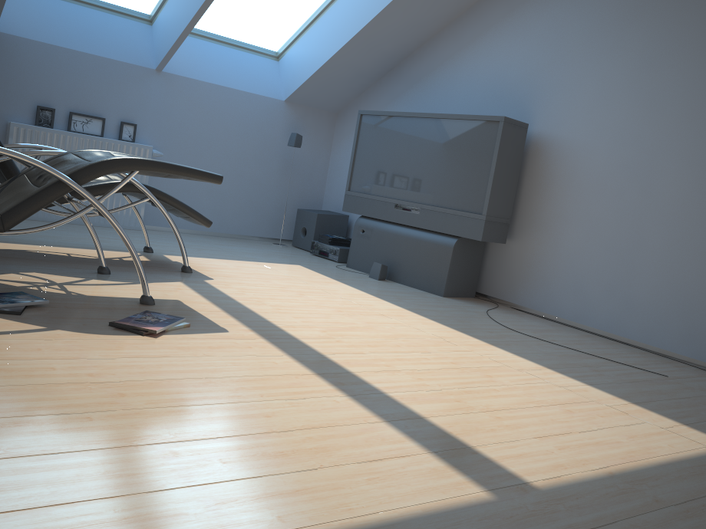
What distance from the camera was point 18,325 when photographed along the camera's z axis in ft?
8.79

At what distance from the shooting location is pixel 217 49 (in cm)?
689

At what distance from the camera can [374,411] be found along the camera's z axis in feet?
7.71

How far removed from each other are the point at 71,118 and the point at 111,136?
0.38m

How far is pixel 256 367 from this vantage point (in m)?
2.64

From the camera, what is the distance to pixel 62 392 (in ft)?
6.75

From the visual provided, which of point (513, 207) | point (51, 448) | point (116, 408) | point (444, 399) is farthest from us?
point (513, 207)

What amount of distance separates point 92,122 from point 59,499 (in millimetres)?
5246

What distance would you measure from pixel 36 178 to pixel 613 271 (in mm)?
3665

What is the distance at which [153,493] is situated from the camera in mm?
1540

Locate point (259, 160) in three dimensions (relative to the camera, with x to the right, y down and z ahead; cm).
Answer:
(-98, -109, 715)

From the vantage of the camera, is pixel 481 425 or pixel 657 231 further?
pixel 657 231

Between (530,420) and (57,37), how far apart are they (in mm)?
5271

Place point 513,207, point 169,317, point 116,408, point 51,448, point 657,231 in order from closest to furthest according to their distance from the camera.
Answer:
point 51,448 < point 116,408 < point 169,317 < point 657,231 < point 513,207

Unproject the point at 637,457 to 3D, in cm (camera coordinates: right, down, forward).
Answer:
(97, 66, 232)

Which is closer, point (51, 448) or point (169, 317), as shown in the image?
point (51, 448)

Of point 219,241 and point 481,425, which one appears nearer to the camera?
point 481,425

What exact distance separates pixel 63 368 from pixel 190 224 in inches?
184

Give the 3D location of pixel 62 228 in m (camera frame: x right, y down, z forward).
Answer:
(-2.40, -0.30, 5.66)

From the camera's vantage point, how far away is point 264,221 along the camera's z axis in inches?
288

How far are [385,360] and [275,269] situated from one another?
8.03 ft

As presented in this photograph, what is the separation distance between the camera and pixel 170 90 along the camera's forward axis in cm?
647

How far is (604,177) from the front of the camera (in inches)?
190
